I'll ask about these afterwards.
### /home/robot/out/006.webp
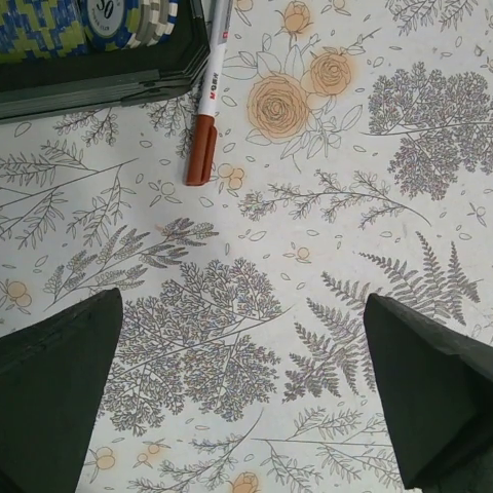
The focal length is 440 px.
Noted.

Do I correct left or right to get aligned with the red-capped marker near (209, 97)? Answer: Left
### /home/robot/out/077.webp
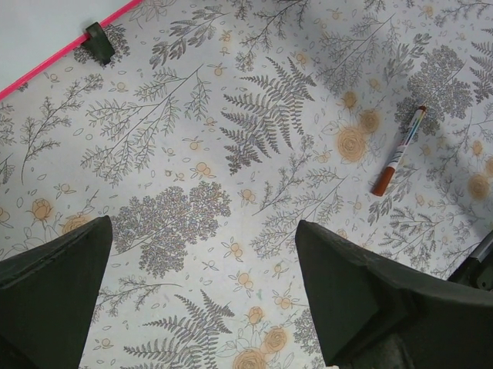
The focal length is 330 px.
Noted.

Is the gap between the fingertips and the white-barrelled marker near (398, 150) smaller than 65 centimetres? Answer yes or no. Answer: Yes
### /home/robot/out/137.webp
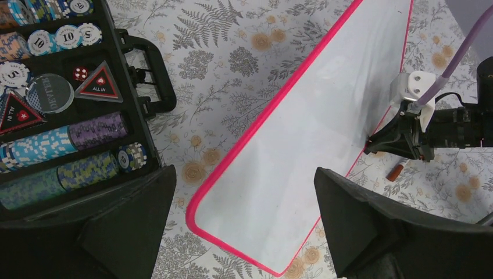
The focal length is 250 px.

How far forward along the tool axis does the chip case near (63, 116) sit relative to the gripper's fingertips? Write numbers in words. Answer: Seventeen centimetres
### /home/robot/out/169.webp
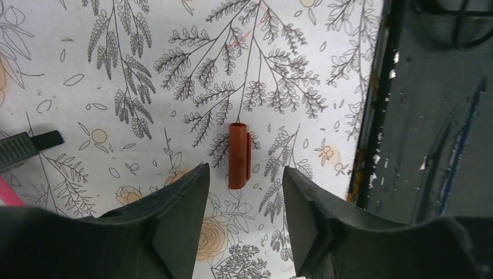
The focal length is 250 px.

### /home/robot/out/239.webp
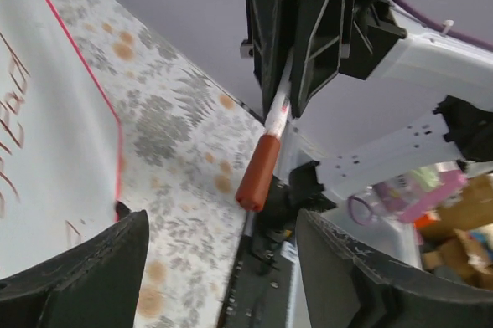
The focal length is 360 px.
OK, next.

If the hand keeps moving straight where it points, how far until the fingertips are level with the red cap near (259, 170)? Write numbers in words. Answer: Two centimetres
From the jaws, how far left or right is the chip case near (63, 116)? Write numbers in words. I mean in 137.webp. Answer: Left by twenty-six centimetres
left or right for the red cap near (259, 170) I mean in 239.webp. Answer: Right
